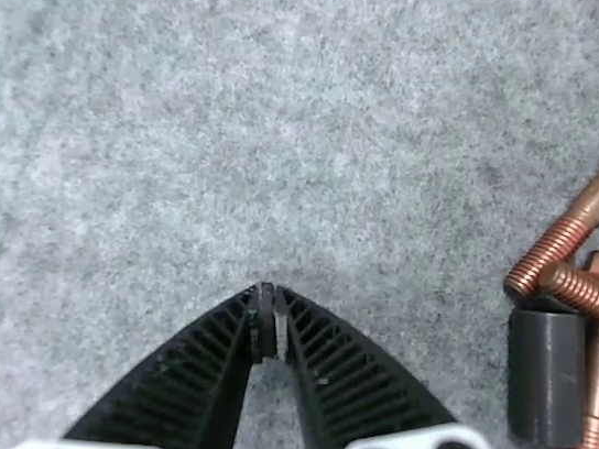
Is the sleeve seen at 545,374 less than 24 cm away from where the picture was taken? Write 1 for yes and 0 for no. 1
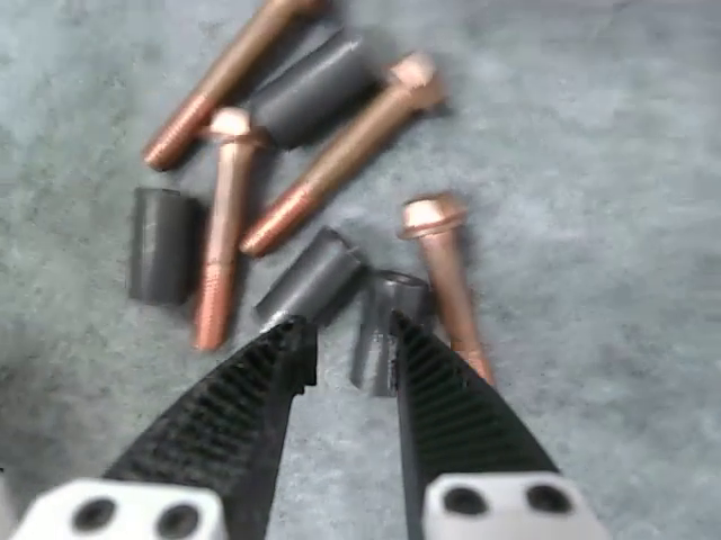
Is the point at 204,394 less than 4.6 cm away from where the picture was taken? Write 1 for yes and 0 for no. 0
